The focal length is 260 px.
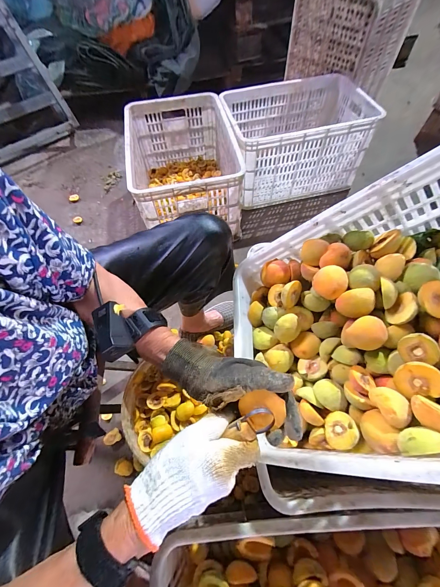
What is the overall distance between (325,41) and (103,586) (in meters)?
1.51

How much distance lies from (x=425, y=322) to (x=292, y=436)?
0.873 ft

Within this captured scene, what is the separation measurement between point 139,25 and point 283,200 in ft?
3.92

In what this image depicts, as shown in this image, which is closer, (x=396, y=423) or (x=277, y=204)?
(x=396, y=423)

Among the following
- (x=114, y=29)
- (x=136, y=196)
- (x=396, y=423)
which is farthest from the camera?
(x=114, y=29)

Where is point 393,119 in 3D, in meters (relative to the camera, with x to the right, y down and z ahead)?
(0.952, -0.952, 1.400)

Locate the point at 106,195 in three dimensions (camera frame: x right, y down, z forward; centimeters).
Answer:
(-49.6, -43.0, 111.6)

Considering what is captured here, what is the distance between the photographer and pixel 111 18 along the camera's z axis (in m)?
1.27

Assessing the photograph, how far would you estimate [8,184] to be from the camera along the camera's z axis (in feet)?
0.67

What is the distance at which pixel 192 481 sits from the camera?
9.45 inches

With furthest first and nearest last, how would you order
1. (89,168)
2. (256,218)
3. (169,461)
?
(89,168) > (256,218) > (169,461)

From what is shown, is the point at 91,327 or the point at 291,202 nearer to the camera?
the point at 91,327

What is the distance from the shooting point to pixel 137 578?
1.547 feet

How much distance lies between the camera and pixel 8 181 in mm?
203

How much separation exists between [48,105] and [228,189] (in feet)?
3.61

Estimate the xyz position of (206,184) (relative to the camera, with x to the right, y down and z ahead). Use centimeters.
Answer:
(-4.0, -31.7, 74.1)

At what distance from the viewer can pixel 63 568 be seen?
210mm

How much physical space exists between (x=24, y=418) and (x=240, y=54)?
72.58 inches

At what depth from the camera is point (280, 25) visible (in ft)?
4.31

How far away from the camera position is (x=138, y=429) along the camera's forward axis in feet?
1.71

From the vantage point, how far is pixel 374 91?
1.08 meters

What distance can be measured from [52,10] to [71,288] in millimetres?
1694

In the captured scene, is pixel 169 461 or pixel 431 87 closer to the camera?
pixel 169 461
